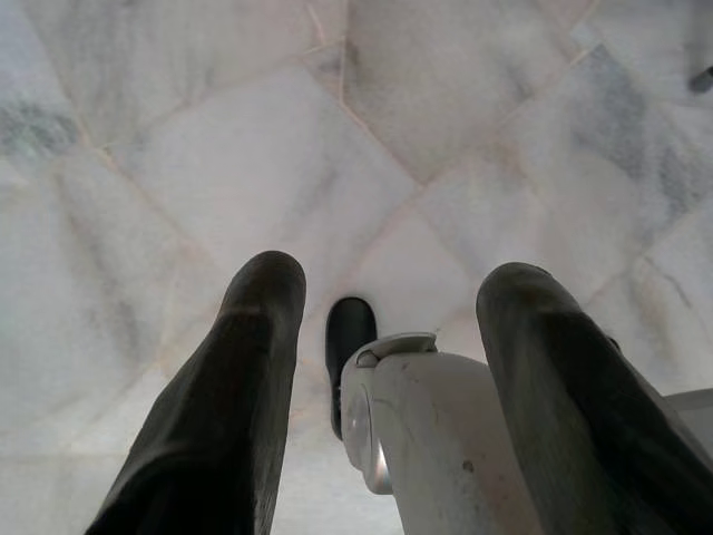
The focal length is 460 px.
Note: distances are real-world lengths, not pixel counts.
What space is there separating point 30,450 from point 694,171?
103.3cm

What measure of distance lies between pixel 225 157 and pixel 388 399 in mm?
512

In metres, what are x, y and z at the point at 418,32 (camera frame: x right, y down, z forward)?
(0.085, -0.340, 0.652)

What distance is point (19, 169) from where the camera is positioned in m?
0.640

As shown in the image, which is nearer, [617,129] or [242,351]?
[242,351]

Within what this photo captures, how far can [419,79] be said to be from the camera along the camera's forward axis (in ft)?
2.133

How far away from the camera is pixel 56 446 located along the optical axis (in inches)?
24.90

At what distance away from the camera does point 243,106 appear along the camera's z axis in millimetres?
644

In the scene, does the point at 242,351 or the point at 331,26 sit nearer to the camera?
the point at 242,351

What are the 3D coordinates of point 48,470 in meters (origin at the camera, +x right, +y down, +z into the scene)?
(-0.433, 0.282, 0.632)

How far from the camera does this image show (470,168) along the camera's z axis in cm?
65.1

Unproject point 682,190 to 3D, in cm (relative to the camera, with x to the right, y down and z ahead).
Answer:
(47.6, -11.6, 66.3)

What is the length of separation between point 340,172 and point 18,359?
0.523 meters

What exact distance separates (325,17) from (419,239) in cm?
34.6

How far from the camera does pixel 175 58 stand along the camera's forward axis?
64.5 cm

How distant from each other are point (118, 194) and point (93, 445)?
13.90 inches

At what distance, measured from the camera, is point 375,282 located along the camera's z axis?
0.643 metres

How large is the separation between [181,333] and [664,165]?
0.740m

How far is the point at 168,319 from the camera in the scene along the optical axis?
63.7cm

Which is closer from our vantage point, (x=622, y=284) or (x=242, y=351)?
(x=242, y=351)

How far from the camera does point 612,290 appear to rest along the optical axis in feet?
2.170
